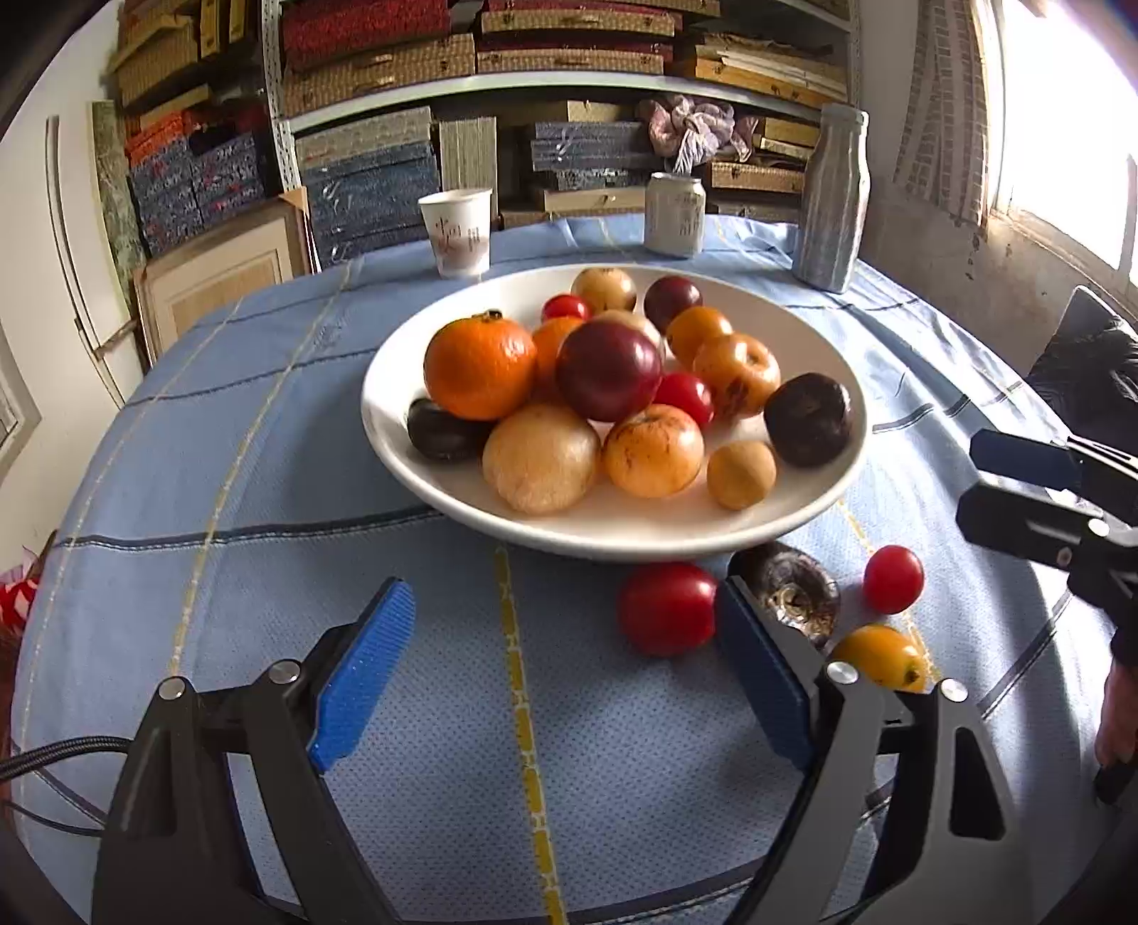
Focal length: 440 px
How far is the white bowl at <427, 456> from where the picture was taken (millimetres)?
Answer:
174 mm.
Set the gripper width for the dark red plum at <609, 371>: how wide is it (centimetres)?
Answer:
3.9 cm.
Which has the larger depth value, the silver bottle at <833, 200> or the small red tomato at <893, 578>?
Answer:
The silver bottle.
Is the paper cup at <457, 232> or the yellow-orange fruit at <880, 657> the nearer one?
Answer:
The yellow-orange fruit.
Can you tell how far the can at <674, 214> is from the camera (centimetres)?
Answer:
38.5 cm.
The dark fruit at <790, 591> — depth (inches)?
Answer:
5.0 in.
